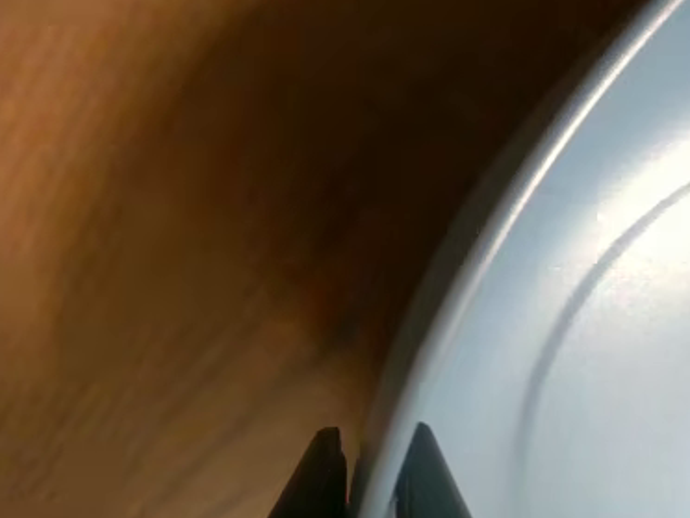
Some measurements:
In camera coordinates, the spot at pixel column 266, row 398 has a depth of 11 cm.
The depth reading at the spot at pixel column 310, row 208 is 10 cm.
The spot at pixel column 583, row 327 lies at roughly 11 cm from the camera.
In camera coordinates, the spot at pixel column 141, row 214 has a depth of 10 cm.
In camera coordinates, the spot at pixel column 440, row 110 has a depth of 10 cm.
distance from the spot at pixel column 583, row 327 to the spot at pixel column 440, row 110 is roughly 5 cm
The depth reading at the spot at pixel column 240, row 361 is 11 cm.
